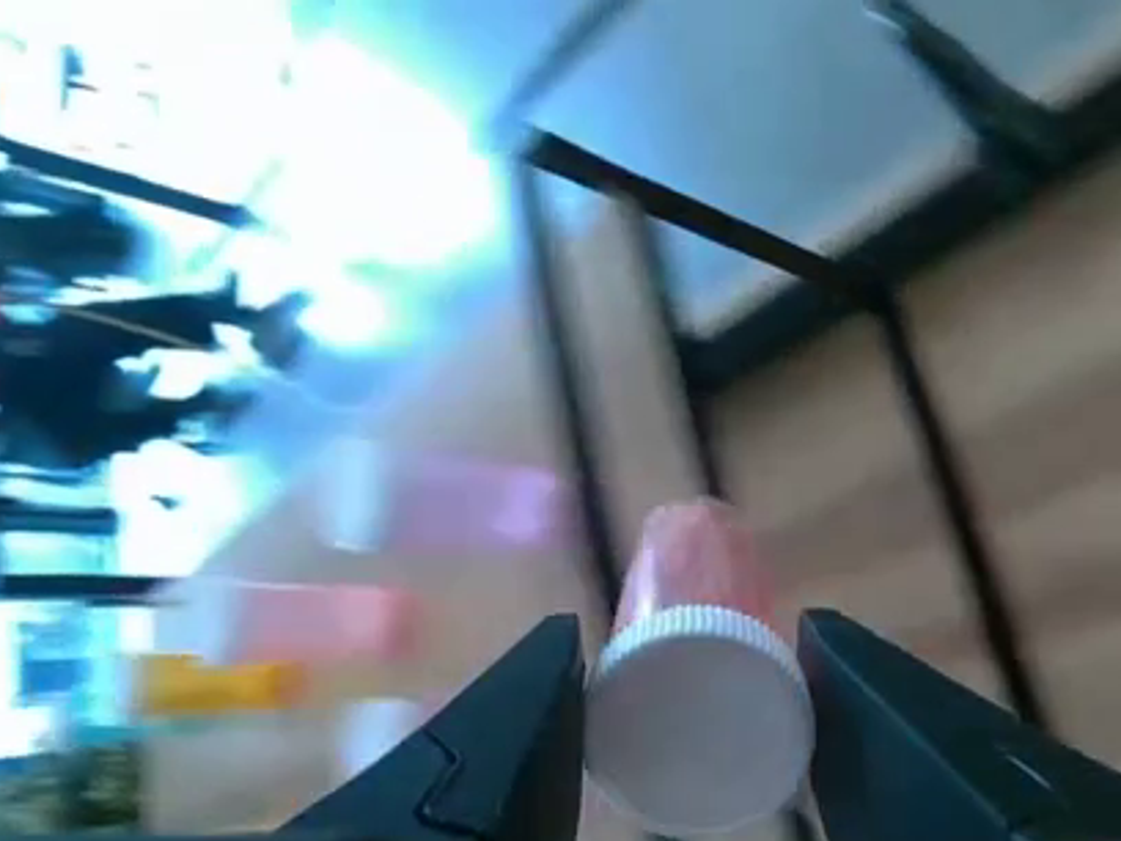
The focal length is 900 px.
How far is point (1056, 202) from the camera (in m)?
0.307
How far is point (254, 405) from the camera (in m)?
2.896
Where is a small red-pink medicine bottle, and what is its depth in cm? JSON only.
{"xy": [699, 704], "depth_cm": 9.4}
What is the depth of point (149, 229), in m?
2.945
